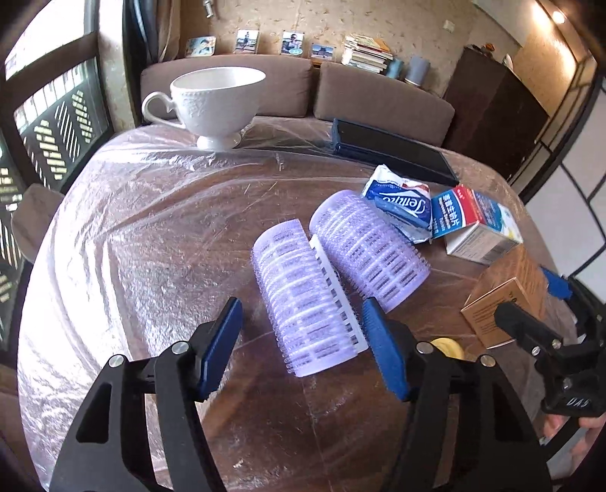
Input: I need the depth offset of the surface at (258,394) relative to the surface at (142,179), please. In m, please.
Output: -0.066
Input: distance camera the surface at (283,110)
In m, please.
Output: 1.097
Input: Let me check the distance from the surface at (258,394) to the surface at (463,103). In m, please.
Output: 1.853
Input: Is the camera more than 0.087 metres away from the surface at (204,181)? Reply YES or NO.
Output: YES
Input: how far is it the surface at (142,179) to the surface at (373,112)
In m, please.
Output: 1.333
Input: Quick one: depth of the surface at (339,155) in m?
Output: 0.215
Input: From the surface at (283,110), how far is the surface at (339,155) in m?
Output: 1.103
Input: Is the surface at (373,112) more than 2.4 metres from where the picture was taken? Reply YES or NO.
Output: NO
